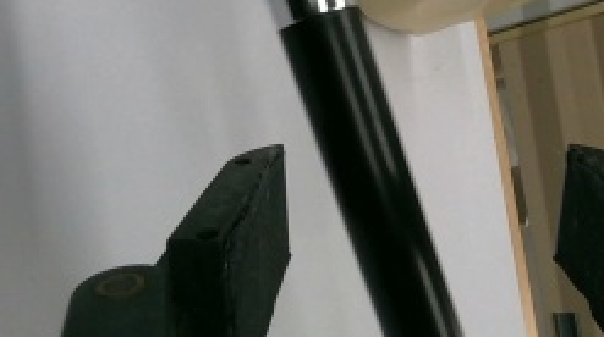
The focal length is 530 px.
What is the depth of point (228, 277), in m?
0.067
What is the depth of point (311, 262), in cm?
23.0
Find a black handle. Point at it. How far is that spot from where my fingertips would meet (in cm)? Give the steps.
Where the fingertips would meet: at (422, 182), depth ~ 11.2 cm
Black handle: at (326, 37), depth ~ 9.9 cm
Forward = object depth - fingertip depth = 9.9 - 11.2 = -1.3 cm
Right of the fingertips ~ -1.9 cm
Down from the fingertips ~ -2.8 cm
Straight-line distance = sqrt(forward**2 + right**2 + down**2) = sqrt((-1.3)**2 + (-1.9)**2 + (-2.8)**2) = 3.6 cm
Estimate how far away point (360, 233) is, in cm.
10.6
